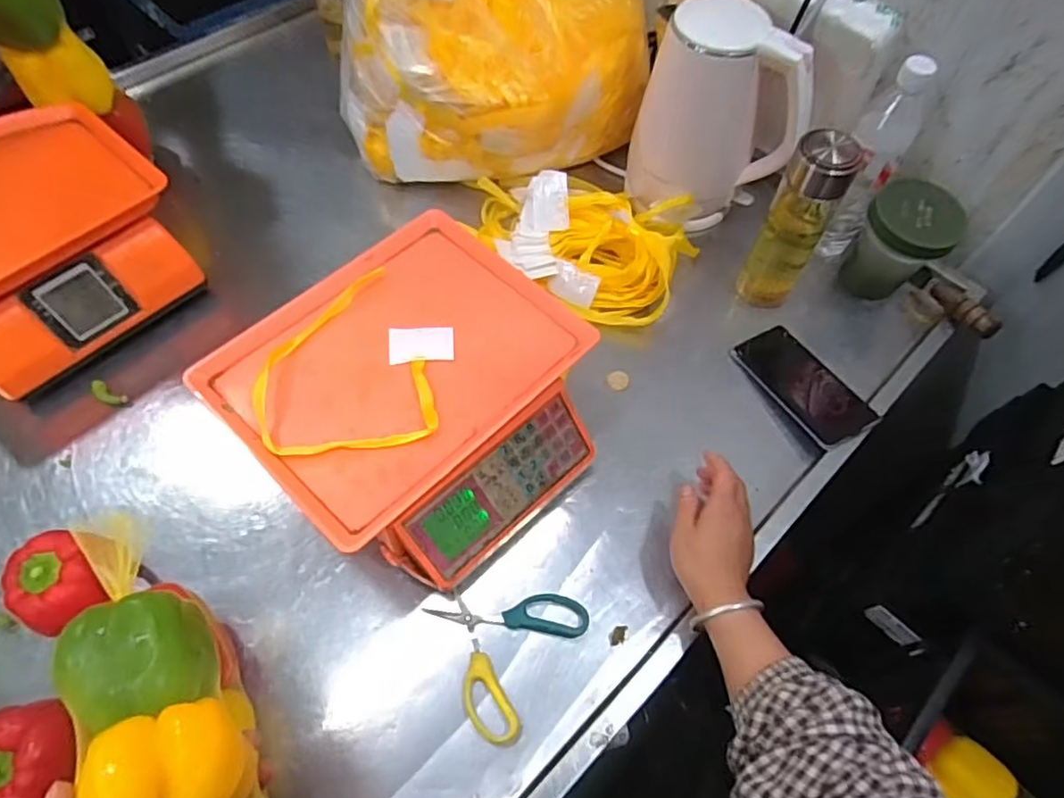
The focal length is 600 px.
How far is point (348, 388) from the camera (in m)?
0.527
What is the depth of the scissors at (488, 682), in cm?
54.4
